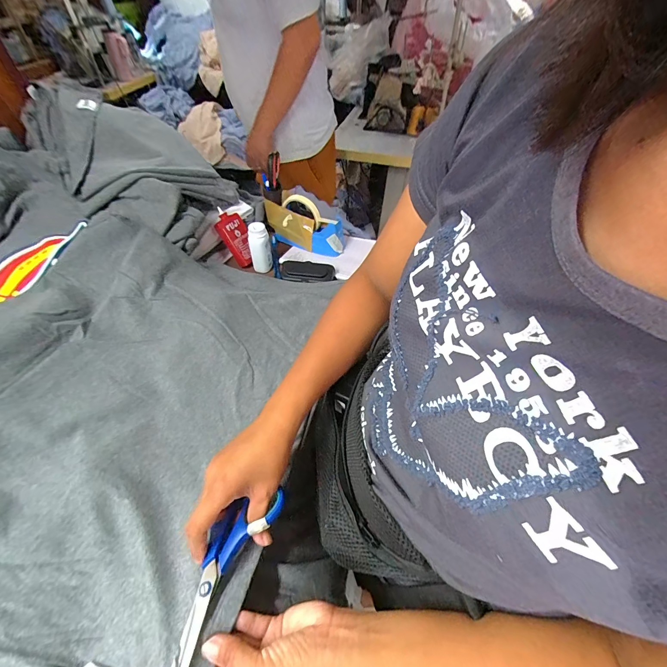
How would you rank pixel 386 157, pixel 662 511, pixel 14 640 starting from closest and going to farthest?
1. pixel 662 511
2. pixel 14 640
3. pixel 386 157

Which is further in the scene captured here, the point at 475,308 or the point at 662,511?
the point at 475,308

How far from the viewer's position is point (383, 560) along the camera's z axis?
28.6 centimetres

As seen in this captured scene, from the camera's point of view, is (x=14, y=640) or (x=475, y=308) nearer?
(x=475, y=308)

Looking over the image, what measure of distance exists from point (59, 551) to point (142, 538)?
0.224ft

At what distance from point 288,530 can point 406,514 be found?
181 mm

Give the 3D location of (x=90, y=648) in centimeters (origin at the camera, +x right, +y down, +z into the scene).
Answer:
(-20.0, 25.9, 26.5)

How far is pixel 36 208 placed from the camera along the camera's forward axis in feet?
1.779

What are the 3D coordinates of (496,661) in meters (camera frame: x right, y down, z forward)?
(0.114, 0.230, 0.226)

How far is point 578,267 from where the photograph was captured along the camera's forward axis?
5.25 inches

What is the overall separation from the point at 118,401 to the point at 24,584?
7.36 inches

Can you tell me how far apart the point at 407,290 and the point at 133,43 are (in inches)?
91.55

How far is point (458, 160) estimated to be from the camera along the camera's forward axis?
215mm

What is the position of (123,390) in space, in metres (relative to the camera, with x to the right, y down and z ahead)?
(-0.275, 0.075, 0.423)

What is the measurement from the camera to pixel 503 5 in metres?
1.714

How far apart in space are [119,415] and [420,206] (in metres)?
0.418

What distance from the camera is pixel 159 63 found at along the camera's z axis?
1.723 meters

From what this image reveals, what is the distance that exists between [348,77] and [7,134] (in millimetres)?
1538

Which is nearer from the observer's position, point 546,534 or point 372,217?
point 546,534

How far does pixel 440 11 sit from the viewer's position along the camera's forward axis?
4.412ft

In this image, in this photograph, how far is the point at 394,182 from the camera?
150.7 cm

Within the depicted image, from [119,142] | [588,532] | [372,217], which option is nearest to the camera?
[588,532]

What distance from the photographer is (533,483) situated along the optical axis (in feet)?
0.476
